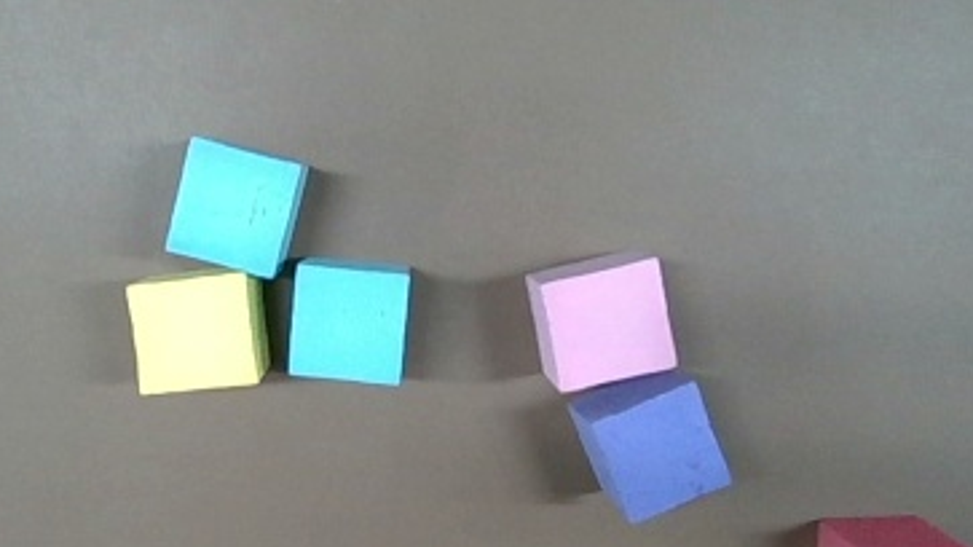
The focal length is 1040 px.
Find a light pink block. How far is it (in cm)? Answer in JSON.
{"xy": [601, 315], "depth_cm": 54.5}
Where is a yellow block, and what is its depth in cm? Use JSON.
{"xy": [197, 320], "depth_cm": 54.9}
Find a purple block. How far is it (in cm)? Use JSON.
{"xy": [650, 441], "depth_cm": 55.4}
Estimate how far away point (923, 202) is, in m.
0.59
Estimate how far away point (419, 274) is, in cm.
60.3
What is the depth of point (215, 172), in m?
0.54
